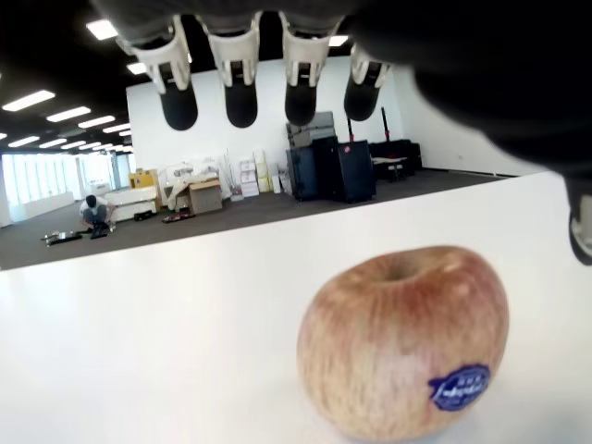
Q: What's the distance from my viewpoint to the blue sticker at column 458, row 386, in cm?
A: approximately 10.0 cm
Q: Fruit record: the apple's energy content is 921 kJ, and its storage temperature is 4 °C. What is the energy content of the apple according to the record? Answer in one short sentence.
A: The apple's energy content is 921 kJ.
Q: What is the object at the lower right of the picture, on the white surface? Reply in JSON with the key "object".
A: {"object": "apple"}
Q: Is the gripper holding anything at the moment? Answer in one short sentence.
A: No, the gripper's fingers are not holding anything.
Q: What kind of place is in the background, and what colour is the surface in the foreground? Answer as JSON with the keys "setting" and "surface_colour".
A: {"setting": "large indoor room", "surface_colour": "white"}
